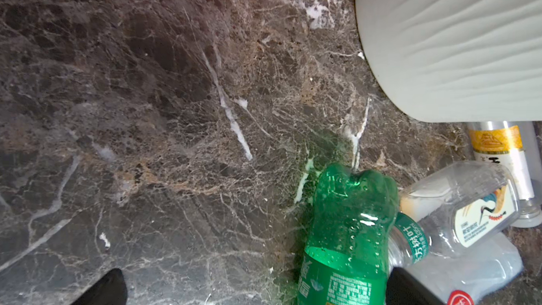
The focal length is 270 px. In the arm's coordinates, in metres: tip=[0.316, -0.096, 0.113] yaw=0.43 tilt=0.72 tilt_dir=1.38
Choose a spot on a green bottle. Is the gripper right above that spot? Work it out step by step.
Green bottle: pixel (357, 201)
Going straight down, the gripper lands at: (184, 223)
Offset right in the picture ≈ 0.105 m
Offset up in the picture ≈ 0.013 m
Picture right, in the arm's axes = (cos(yaw), sin(yaw)) = (cos(0.43), sin(0.43)) = (0.909, 0.417)
Picture up, in the arm's axes = (-sin(yaw), cos(yaw)) = (-0.417, 0.909)
Move = offset right * picture right + offset up * picture up = 0.105 * (0.909, 0.417) + 0.013 * (-0.417, 0.909) = (0.090, 0.056) m
New position = tip + move = (0.316, -0.096) + (0.090, 0.056) = (0.406, -0.040) m
Distance to move = sqrt(0.090^2 + 0.056^2) = 0.106 m
Lined up (within 0.02 m)? 0.106 >= 0.02, so no
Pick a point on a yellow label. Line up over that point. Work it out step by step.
Yellow label: pixel (501, 141)
Going straight down, the gripper lands at: (184, 223)
Offset right in the picture ≈ 0.350 m
Offset up in the picture ≈ 0.058 m
Picture right, in the arm's axes = (cos(yaw), sin(yaw)) = (cos(0.43), sin(0.43)) = (0.909, 0.417)
Picture up, in the arm's axes = (-sin(yaw), cos(yaw)) = (-0.417, 0.909)
Move = offset right * picture right + offset up * picture up = 0.350 * (0.909, 0.417) + 0.058 * (-0.417, 0.909) = (0.294, 0.199) m
New position = tip + move = (0.316, -0.096) + (0.294, 0.199) = (0.610, 0.103) m
Distance to move = sqrt(0.294^2 + 0.199^2) = 0.355 m
Lined up before moving (within 0.02 m)? 0.355 >= 0.02, so no
